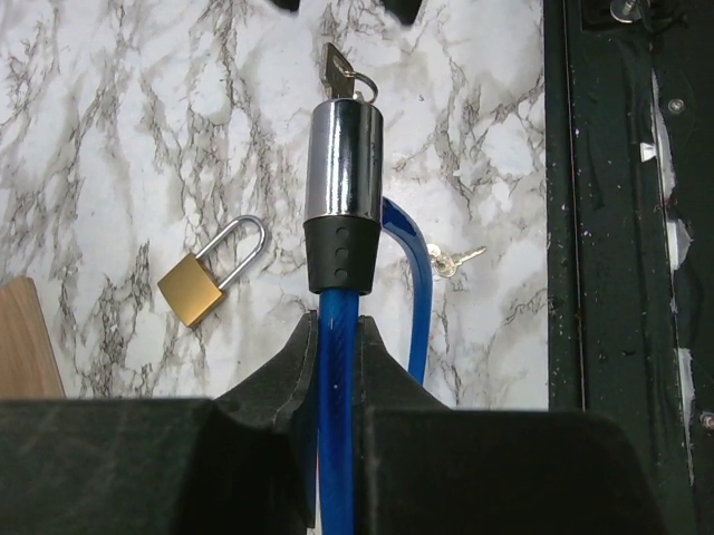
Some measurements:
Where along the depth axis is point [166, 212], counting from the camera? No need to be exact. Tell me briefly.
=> 442mm from the camera.
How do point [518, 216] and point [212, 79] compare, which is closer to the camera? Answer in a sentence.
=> Point [518, 216] is closer to the camera.
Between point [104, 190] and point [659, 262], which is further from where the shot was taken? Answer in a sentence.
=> It's point [104, 190].
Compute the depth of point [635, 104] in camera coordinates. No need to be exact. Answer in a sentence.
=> That's 356mm.
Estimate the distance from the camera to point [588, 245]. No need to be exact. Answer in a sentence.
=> I'd estimate 344mm.
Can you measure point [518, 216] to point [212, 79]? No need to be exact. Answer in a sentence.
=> I'd say 347mm.
